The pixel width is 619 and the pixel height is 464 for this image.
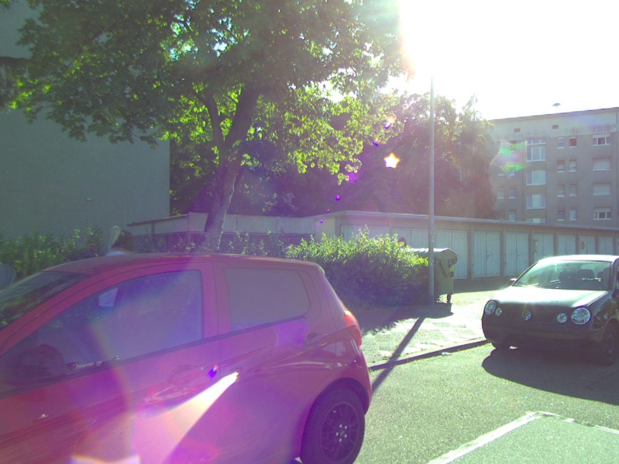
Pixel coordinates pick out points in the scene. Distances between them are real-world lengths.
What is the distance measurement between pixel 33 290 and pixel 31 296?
10cm

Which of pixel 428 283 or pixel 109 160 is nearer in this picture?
pixel 428 283

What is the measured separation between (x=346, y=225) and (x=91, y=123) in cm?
1132

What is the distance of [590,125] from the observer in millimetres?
52349

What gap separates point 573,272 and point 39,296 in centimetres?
840

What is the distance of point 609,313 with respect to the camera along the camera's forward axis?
6.03 metres

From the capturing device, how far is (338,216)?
56.9 ft

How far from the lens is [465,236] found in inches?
872

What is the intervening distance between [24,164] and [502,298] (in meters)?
17.2

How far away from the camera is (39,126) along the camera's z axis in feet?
58.0

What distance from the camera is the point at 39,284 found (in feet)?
7.64

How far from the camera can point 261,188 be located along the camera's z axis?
3760 centimetres

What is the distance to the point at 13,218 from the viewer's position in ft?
54.4

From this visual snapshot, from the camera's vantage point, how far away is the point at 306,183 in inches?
1260

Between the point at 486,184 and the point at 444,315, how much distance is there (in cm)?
4440

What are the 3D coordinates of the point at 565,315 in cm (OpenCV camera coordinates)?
(338, 107, 618)

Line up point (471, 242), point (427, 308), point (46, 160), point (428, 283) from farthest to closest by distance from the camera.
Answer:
point (471, 242) > point (46, 160) > point (428, 283) > point (427, 308)

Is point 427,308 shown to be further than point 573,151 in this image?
No

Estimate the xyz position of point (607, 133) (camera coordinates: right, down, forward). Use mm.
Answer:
(32995, -10427, 52173)

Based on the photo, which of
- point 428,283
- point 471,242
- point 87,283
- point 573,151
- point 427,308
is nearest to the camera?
point 87,283

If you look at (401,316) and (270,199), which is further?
(270,199)

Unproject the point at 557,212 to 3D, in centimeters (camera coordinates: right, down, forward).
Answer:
(2826, -212, 5330)

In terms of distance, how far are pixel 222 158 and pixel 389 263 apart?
4.78 m
